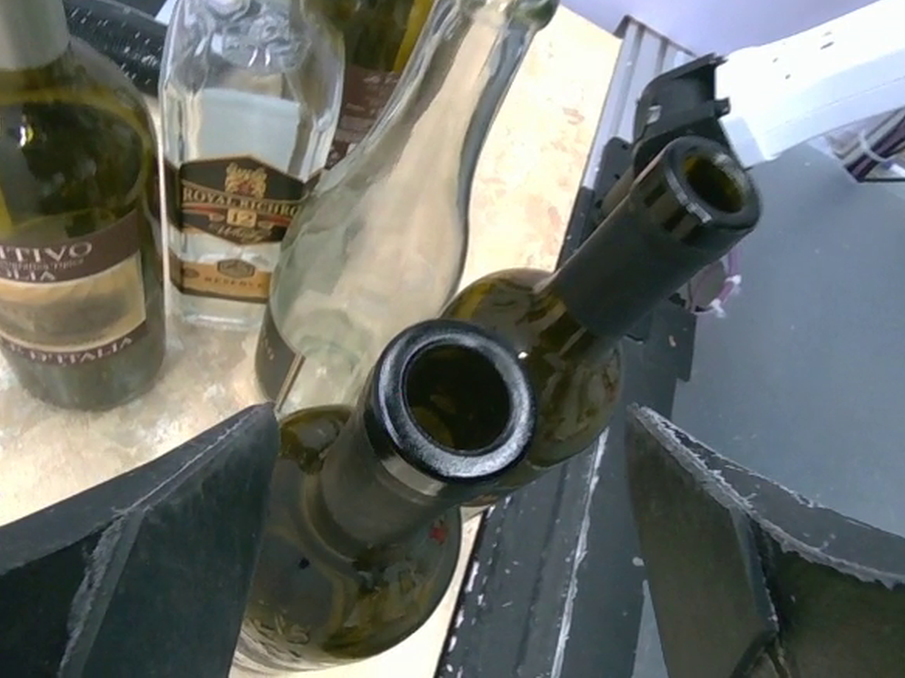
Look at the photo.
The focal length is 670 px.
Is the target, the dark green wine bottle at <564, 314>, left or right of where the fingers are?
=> right
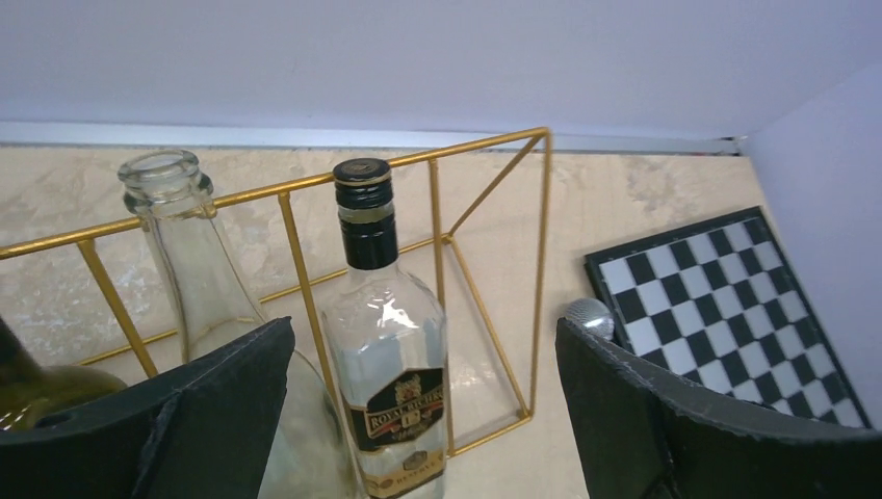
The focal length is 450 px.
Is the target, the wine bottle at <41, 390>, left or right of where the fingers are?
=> left
